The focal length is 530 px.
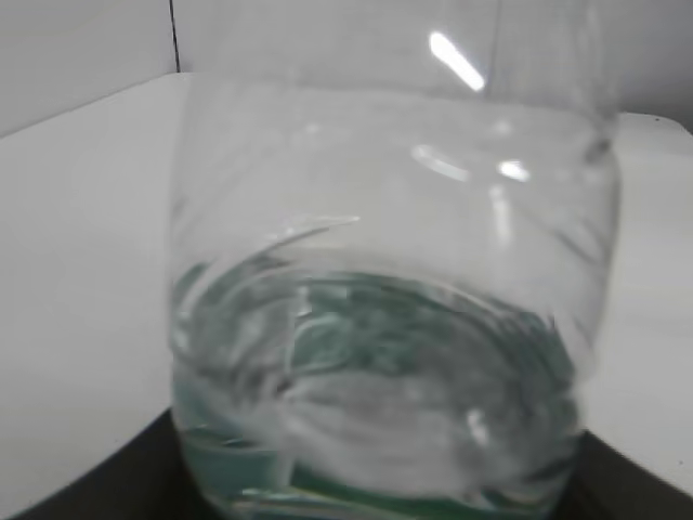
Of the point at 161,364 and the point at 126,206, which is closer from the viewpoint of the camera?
the point at 161,364

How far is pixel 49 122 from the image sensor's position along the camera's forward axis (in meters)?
0.447

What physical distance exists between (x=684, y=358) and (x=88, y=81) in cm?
51.6

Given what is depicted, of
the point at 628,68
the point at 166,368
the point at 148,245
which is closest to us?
the point at 166,368

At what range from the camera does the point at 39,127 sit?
17.29 inches

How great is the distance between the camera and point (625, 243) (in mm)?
326

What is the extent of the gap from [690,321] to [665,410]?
0.233ft

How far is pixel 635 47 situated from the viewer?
0.508 metres

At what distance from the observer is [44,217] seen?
1.047 feet

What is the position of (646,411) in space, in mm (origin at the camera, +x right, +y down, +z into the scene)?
(118, 66, 211)

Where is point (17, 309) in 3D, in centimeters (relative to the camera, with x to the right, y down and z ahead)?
(-14.9, 3.0, 24.4)

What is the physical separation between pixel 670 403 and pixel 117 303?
242 mm

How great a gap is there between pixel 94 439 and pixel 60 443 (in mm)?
11

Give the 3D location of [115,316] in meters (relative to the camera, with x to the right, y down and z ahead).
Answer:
(-0.105, 0.034, 0.243)

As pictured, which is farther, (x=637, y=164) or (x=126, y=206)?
(x=637, y=164)

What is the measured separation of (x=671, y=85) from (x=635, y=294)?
343 mm

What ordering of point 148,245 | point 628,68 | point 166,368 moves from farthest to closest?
point 628,68, point 148,245, point 166,368

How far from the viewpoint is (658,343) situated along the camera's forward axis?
0.808 feet

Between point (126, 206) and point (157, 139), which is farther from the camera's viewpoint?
point (157, 139)

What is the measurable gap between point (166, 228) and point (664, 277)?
281 mm

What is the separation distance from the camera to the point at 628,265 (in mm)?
303

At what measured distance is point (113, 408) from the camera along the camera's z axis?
0.198 metres

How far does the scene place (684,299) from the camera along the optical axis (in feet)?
0.910
